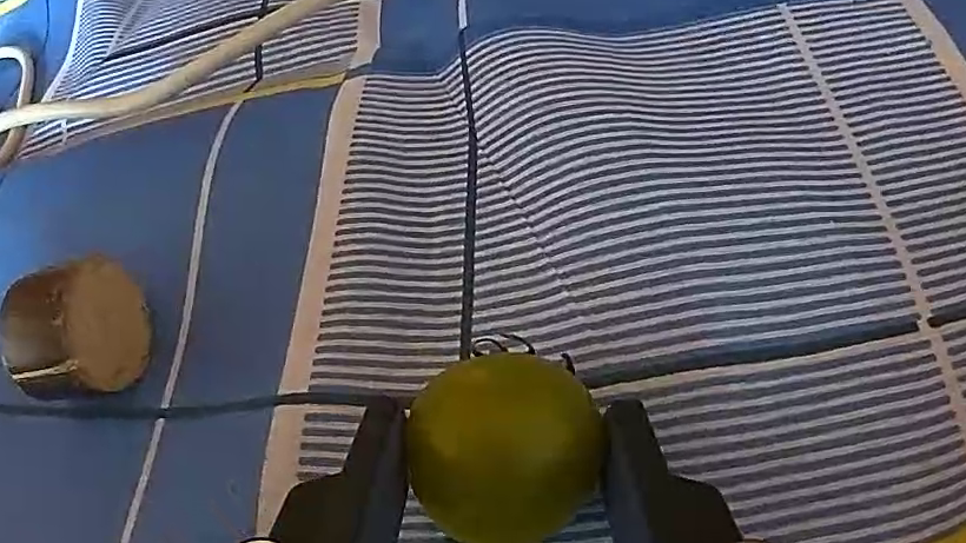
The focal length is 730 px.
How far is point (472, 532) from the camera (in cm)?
10.9
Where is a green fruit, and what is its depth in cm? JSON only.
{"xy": [502, 452], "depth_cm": 10.5}
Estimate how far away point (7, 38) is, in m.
0.340
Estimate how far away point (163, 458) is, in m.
0.149
